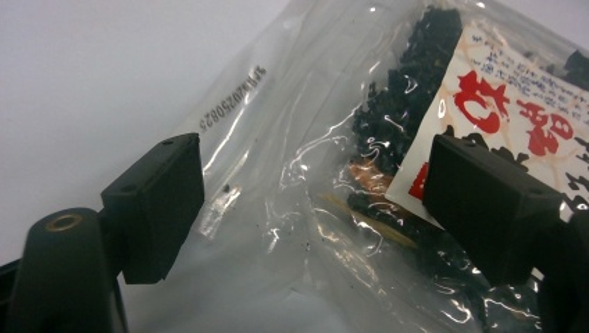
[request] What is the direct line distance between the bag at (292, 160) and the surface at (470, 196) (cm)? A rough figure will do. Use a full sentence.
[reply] The distance separating the bag at (292, 160) and the surface at (470, 196) is roughly 5 cm.
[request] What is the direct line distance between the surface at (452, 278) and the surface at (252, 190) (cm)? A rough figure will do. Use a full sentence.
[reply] The distance separating the surface at (452, 278) and the surface at (252, 190) is roughly 7 cm.
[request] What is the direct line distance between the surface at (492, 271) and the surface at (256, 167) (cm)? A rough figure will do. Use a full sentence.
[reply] The distance separating the surface at (492, 271) and the surface at (256, 167) is roughly 7 cm.
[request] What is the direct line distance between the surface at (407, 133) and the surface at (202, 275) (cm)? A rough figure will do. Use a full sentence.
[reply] The distance separating the surface at (407, 133) and the surface at (202, 275) is roughly 9 cm.
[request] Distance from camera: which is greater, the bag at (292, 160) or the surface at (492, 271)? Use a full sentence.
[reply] Depth comparison of the bag at (292, 160) and the surface at (492, 271): the farther is the bag at (292, 160).
